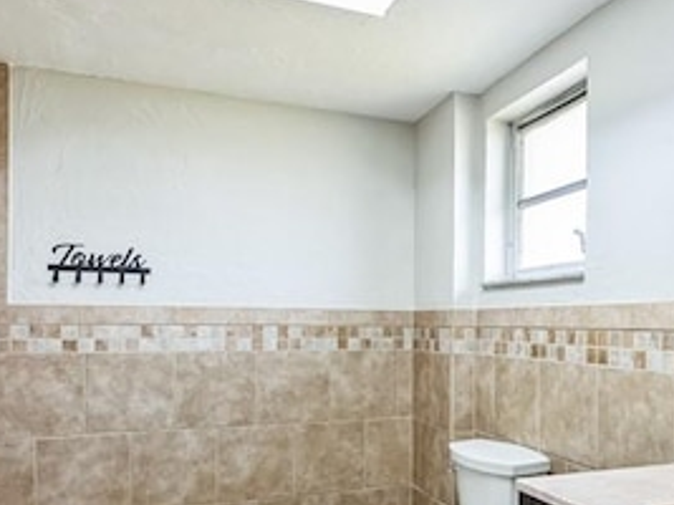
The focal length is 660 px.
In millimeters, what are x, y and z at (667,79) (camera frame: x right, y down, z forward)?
(848, -440, 1630)

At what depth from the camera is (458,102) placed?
8.91 ft

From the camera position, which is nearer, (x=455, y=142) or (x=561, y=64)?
(x=561, y=64)

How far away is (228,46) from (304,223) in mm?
808

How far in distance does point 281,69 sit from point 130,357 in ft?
4.01

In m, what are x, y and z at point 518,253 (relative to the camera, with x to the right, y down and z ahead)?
(0.71, 0.01, 2.50)

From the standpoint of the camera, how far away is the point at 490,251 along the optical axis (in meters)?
2.56

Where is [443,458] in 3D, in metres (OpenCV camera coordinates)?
(0.45, 0.85, 2.63)

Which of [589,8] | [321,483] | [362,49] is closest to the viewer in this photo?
[589,8]

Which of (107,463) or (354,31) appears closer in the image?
(354,31)

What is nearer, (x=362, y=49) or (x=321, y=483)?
(x=362, y=49)

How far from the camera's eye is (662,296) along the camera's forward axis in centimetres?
159

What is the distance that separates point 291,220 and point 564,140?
119 cm

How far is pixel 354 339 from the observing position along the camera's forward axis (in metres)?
2.93

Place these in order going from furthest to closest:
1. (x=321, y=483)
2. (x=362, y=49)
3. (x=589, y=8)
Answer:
(x=321, y=483) > (x=362, y=49) > (x=589, y=8)

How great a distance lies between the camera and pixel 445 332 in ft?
8.95

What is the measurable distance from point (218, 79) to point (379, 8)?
873 millimetres

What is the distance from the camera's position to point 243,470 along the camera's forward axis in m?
2.73

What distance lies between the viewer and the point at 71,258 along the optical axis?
268 cm

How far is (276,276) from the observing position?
9.49 feet

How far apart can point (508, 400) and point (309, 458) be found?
970 millimetres

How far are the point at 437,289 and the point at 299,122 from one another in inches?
36.4

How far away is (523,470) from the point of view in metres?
1.90
